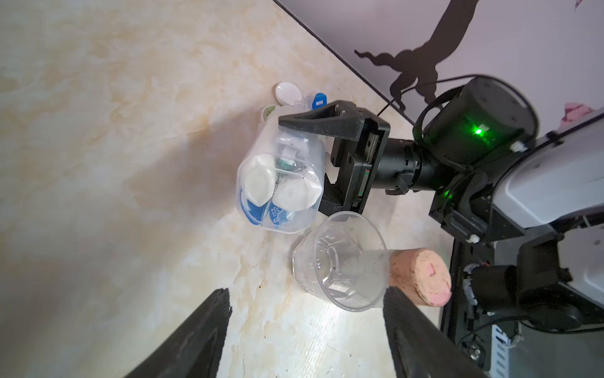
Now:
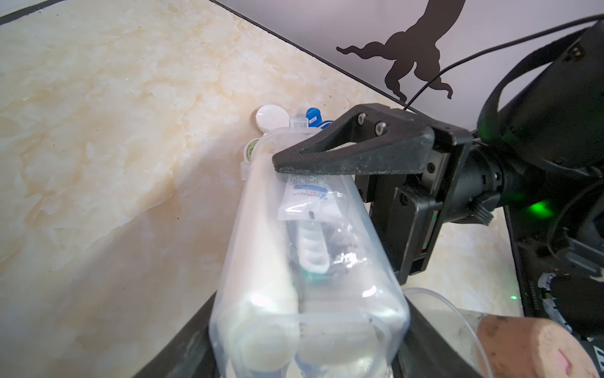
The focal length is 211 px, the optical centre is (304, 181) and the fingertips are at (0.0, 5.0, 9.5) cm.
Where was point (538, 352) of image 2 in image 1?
[416, 259]
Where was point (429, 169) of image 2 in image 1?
[367, 144]
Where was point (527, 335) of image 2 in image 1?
[414, 252]
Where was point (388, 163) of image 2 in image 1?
[339, 131]
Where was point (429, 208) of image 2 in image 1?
[362, 166]
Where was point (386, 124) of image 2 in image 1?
[345, 111]
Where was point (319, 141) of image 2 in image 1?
[308, 114]
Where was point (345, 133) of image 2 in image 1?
[326, 114]
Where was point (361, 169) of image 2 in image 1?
[324, 132]
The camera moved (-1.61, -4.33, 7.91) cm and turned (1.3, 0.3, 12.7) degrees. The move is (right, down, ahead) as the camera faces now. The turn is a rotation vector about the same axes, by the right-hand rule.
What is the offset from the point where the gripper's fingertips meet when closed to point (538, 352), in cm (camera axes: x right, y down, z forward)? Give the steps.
Same point in image 1: (416, 259)
Lens distortion: small
With the camera's turn undone = (416, 259) rotated by (-1.3, -0.3, -12.7) degrees = (430, 238)
Shift in y = 238 - 352 = -114 px
Pixels from centre = 238 - 181 = 57 px
Depth = (focal length × move down - pixels from centre × move ahead) / shift = (211 × (-4.33) - 57 × 7.91) / (-114) = (-913.63 - 450.87) / (-114) = -1364.5 / (-114) = 12.0 cm
Right of the camera ≈ 13.3 cm
Down from the camera ≈ 9.2 cm
From the fingertips = (right, down, depth) - fingertips = (13.3, 9.2, 12.0) - (0.0, 5.0, 9.5) = (13.3, 4.2, 2.5) cm
If I closed now, would that point be between the fingertips? no
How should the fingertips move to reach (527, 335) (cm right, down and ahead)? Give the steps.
Same point in image 1: (414, 252)
Lens distortion: small
With the camera's turn undone = (414, 252) rotated by (-1.3, -0.3, -12.7) degrees = (427, 231)
Shift in y = 231 - 335 = -104 px
Pixels from centre = 231 - 181 = 50 px
Depth = (focal length × move down - pixels from centre × move ahead) / shift = (211 × (-4.33) - 50 × 7.91) / (-104) = (-913.63 - 395.5) / (-104) = -1309.13 / (-104) = 12.6 cm
Right of the camera ≈ 13.3 cm
Down from the camera ≈ 8.7 cm
From the fingertips = (right, down, depth) - fingertips = (13.3, 8.7, 12.6) - (0.0, 5.0, 9.5) = (13.3, 3.7, 3.1) cm
If I closed now, would that point be between the fingertips? no
